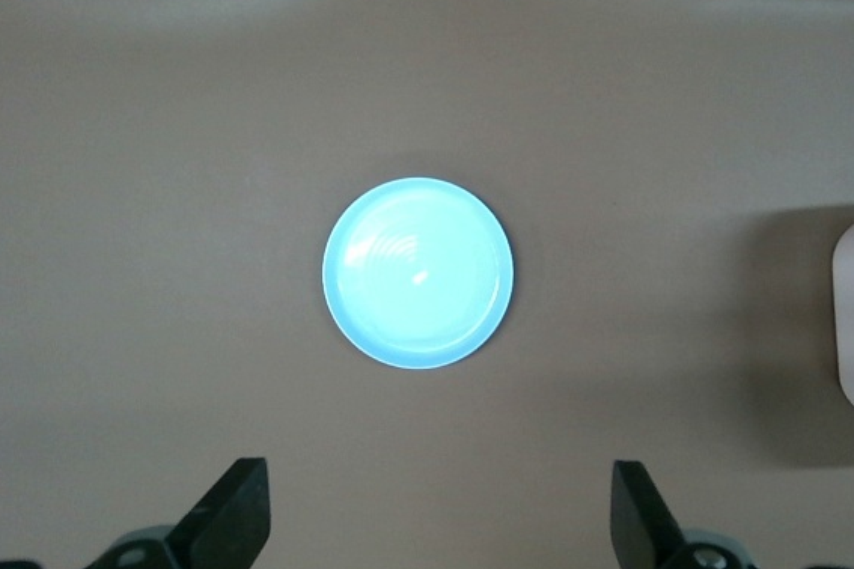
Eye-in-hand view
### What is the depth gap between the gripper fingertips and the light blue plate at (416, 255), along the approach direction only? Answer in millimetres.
About 419 mm, forward only.

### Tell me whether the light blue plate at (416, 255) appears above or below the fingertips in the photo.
In the photo, the light blue plate at (416, 255) is above the fingertips.

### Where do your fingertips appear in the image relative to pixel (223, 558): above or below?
In the image, the fingertips are above pixel (223, 558).

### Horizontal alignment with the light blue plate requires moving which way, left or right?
Left, I think.

